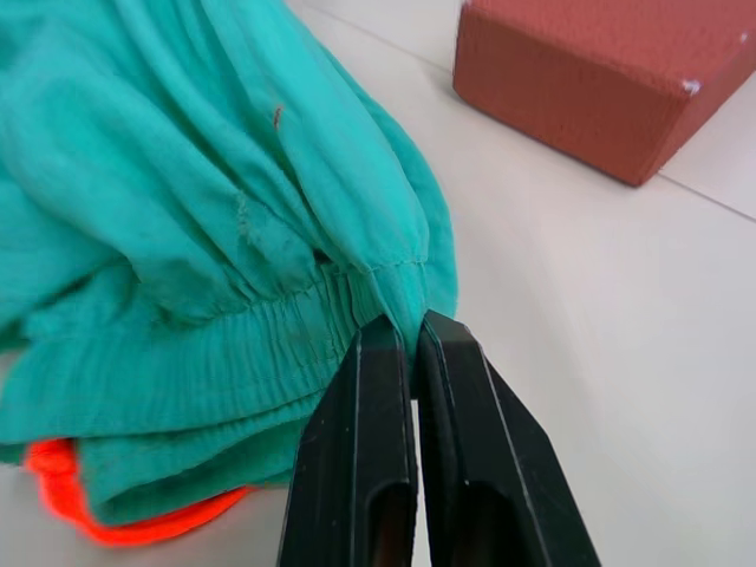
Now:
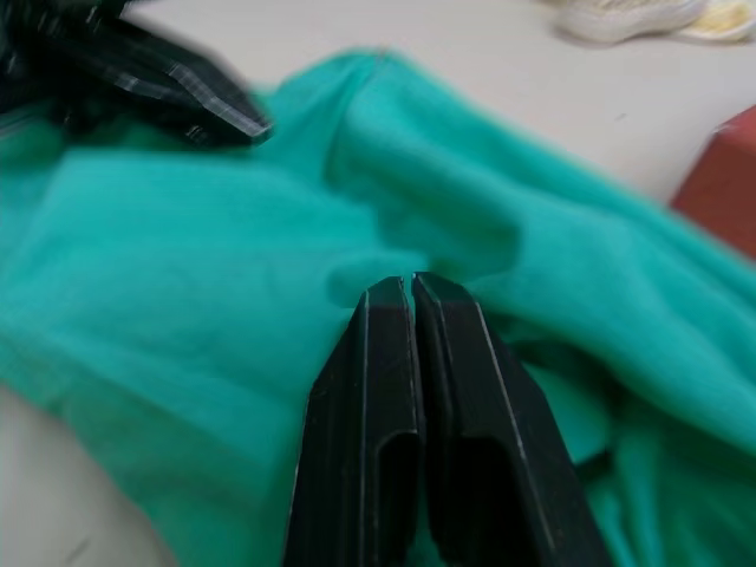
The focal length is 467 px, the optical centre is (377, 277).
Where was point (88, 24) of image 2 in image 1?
out of view
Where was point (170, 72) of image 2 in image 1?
out of view
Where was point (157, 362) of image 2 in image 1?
out of view
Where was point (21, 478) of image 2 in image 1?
out of view
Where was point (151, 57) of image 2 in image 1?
out of view
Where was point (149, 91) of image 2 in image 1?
out of view
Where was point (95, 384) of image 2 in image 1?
out of view
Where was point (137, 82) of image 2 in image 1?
out of view
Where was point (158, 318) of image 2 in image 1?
out of view
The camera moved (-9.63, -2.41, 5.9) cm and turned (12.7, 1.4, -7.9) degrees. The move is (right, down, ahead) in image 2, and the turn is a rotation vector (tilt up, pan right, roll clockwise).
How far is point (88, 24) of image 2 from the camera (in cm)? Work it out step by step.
Same point in image 1: out of view, so can't triangulate
Depth by eye ≈ 15.4 cm
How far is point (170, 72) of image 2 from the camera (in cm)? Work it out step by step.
Same point in image 1: out of view, so can't triangulate
Depth by eye ≈ 15.0 cm
